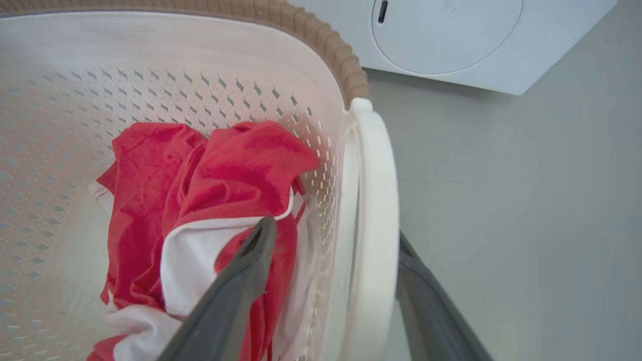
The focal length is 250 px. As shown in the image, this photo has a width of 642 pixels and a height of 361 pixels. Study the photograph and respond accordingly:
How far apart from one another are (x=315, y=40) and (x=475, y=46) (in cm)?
15.9

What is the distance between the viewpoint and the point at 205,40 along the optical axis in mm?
127

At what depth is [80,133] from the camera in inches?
8.03

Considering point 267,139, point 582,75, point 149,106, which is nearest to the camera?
point 267,139

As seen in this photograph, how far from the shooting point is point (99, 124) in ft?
0.671

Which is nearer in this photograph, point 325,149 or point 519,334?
point 325,149

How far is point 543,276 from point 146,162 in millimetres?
354

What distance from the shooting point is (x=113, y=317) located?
12.9 centimetres

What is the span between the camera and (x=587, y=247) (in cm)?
20.1

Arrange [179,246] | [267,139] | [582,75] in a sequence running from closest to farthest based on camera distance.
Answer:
1. [179,246]
2. [267,139]
3. [582,75]

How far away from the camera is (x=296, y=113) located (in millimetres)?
149

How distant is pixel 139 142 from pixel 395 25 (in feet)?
0.769

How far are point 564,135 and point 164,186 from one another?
14.55 inches

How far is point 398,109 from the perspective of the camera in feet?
0.812

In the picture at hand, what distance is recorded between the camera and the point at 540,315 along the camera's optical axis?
0.190 metres

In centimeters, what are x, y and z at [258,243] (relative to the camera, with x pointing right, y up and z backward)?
(-2.2, -2.2, -8.9)

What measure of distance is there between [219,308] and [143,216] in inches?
7.04

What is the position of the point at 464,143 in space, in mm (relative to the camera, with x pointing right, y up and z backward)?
(138, 37, -234)

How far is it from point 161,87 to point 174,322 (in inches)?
5.80

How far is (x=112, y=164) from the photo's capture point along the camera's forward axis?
23.2 centimetres

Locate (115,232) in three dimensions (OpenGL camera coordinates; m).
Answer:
(-0.160, -0.040, -0.188)

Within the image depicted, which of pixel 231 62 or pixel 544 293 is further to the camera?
pixel 544 293

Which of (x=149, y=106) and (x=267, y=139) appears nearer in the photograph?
(x=267, y=139)
